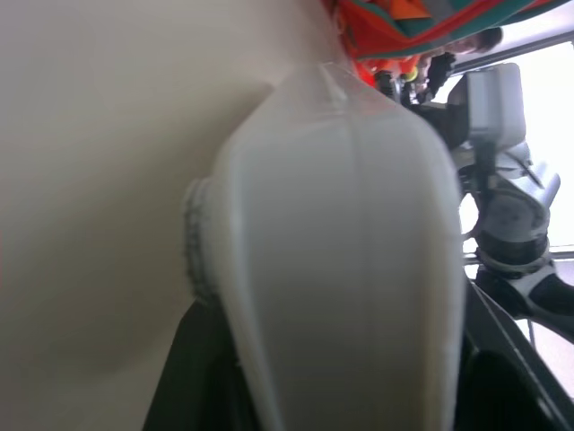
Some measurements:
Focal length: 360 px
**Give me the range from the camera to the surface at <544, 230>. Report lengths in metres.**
0.309 metres

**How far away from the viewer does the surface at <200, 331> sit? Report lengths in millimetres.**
66 millimetres

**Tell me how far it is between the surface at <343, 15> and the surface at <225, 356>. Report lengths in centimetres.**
29.1 centimetres

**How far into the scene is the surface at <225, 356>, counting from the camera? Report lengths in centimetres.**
6.3 centimetres

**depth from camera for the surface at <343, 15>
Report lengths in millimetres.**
280 millimetres

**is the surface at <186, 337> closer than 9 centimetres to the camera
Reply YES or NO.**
YES

